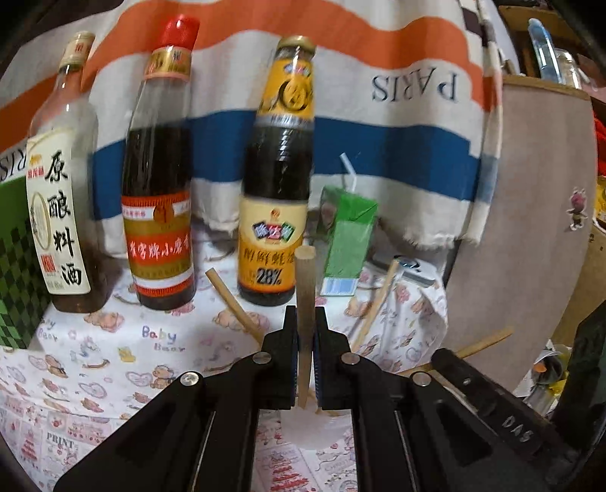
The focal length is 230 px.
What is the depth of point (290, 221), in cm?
18.6
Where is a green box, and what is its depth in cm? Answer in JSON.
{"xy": [348, 216], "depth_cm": 21.2}
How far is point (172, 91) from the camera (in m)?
0.126
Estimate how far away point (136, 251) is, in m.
0.152
